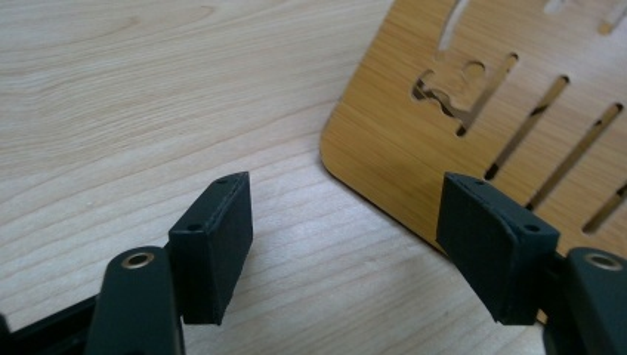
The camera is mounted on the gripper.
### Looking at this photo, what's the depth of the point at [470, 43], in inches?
Roughly 4.2 inches.

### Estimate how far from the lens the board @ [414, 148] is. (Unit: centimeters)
Roughly 11.3 centimeters.

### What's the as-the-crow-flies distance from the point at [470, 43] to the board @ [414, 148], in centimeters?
Roughly 3.9 centimeters.

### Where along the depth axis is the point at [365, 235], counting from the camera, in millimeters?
Roughly 114 millimeters.

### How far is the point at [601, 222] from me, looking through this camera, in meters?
Roughly 0.094 meters.

